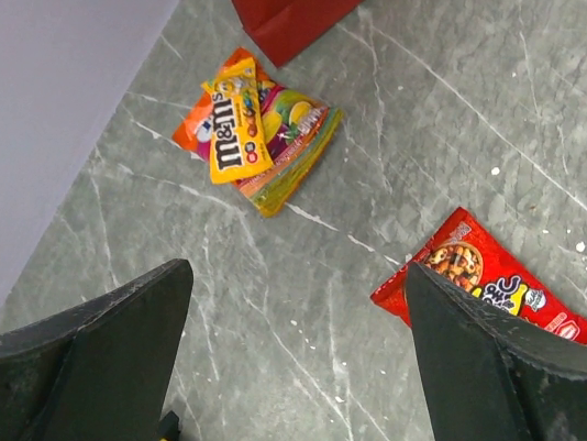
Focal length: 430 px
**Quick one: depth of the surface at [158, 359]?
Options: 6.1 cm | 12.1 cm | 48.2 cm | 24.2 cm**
12.1 cm

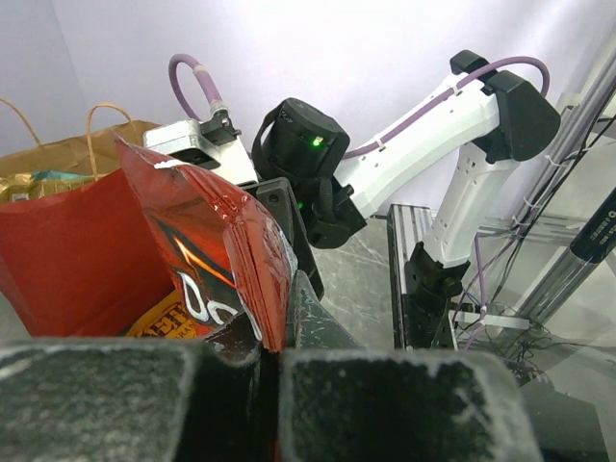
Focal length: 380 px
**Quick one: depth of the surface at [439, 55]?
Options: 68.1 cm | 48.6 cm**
68.1 cm

